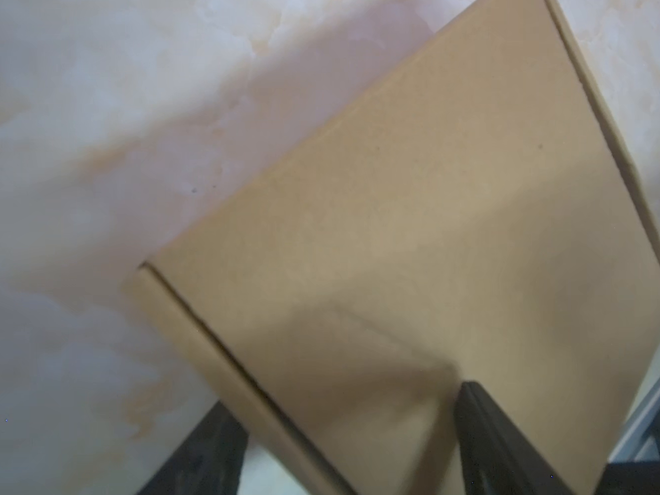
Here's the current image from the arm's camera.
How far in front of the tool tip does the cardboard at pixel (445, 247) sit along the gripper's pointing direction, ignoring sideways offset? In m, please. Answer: Roughly 0.015 m.
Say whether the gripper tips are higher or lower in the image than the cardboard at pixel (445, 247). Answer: The gripper tips are lower in the image.
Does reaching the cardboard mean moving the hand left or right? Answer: Looks like right.
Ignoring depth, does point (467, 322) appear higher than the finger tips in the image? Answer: Yes.
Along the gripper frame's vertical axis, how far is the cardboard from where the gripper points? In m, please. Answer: A correction of 0.038 m up.
